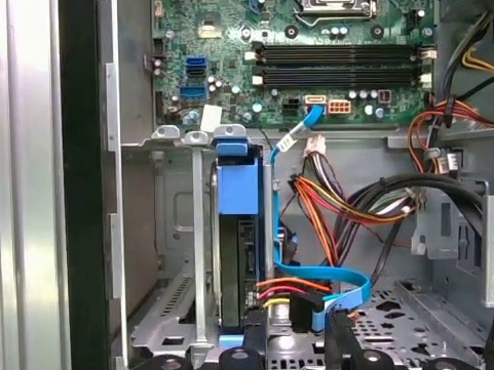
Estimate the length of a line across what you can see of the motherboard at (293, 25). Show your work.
True span ≈ 24.8 cm
Endpoints: (154, 25), (433, 25)
Span in pixels = 433 − 154 = 279 px
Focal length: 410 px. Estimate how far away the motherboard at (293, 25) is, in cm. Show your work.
Distance from the camera = focal length × true span / span in pixels = 410 × 24.8 / 279 = 36.4 cm
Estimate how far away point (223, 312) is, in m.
0.227
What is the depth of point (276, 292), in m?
0.221
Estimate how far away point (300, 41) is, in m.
0.358
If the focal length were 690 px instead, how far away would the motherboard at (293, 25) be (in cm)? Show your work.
Distance from the camera = focal length × true span / span in pixels = 690 × 24.8 / 279 = 61.3 cm
